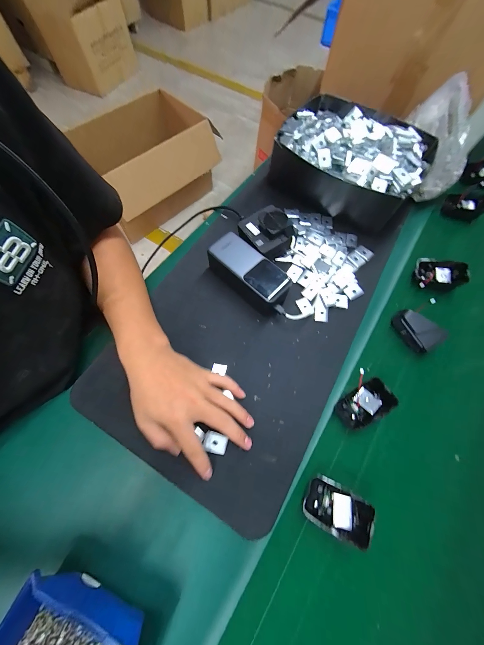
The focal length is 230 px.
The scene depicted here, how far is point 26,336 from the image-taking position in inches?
8.86

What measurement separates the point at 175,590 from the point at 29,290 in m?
0.34

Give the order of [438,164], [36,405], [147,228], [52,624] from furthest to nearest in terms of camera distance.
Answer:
[147,228] → [438,164] → [36,405] → [52,624]

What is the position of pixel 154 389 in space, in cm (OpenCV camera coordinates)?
(-10.0, 7.6, 26.5)

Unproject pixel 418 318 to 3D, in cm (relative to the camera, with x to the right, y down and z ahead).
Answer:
(25.4, -0.6, 33.5)

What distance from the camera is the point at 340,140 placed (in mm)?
393

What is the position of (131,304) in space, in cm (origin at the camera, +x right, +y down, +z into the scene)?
(-14.5, -2.3, 30.6)

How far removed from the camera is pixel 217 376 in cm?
30.1

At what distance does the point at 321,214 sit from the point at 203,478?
0.46 metres

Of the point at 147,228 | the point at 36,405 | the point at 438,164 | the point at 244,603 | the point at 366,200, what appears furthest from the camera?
the point at 147,228

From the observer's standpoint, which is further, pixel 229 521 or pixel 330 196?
pixel 330 196

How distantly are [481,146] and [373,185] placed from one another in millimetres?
514

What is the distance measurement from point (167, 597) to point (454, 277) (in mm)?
570

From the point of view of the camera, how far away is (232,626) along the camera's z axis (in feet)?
0.80

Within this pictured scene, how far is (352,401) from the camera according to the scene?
317 millimetres

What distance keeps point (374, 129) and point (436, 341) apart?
40.5 cm

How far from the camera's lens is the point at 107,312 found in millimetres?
293

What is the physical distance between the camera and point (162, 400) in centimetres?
26.1

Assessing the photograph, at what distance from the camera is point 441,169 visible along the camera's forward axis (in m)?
0.43

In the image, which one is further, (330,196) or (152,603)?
(330,196)

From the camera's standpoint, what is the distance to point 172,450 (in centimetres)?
27.5

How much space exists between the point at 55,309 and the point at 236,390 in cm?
22.3

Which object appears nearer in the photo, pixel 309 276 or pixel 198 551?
pixel 198 551
